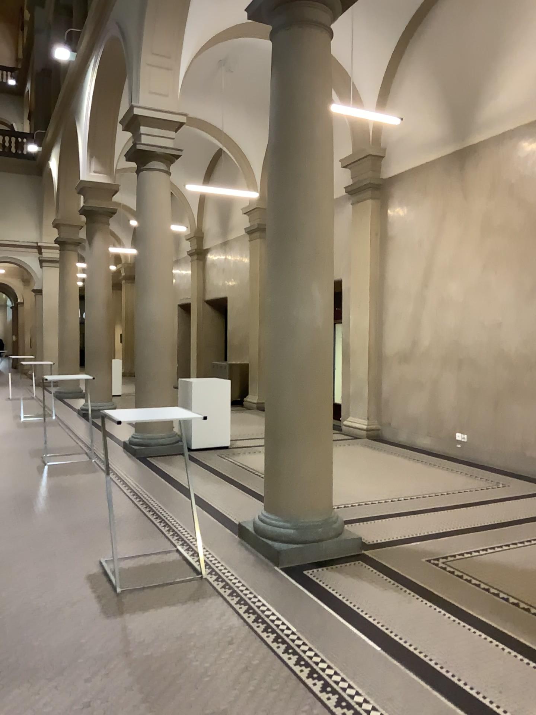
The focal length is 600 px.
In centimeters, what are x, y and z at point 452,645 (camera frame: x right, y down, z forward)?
(98, 156, 315)

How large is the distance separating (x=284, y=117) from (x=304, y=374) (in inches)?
75.5

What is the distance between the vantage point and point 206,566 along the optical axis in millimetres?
4199

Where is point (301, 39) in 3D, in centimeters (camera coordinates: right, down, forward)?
(26, -230, 442)

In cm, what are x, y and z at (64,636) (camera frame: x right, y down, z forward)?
(-109, 154, 321)

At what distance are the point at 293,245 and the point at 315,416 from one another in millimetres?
1274

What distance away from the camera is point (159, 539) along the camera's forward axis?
4.72m

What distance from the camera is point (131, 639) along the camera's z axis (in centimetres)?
319

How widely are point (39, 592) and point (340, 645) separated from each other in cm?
192

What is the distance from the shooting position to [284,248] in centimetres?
444

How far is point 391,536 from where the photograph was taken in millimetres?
4785

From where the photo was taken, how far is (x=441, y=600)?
3.70 metres

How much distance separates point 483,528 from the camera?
491 centimetres

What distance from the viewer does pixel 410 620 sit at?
135 inches

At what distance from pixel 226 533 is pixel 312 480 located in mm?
922

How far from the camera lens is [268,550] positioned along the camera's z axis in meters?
4.32

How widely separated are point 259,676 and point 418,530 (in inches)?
94.2
